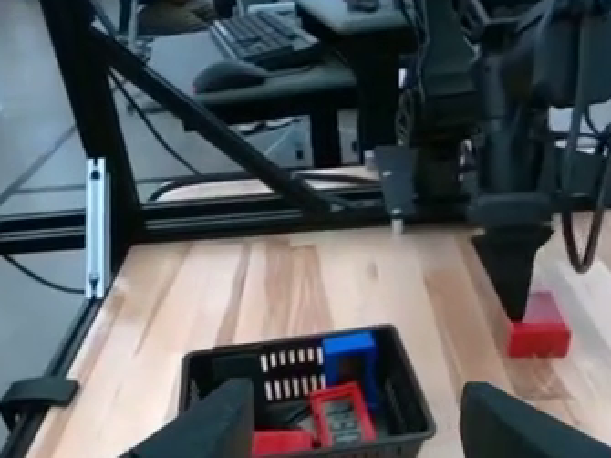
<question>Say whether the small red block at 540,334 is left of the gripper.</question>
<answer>no</answer>
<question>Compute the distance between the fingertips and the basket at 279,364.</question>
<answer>Something like 12.9 inches.</answer>
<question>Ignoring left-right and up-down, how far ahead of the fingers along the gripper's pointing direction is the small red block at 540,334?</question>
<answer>13.0 inches along the approach axis.</answer>
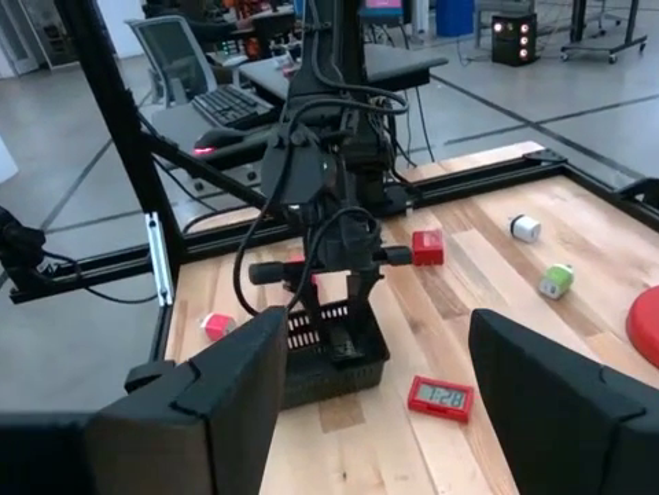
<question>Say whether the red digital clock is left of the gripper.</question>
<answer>no</answer>
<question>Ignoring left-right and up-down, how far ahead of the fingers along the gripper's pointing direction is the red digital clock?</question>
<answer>11.1 inches along the approach axis.</answer>
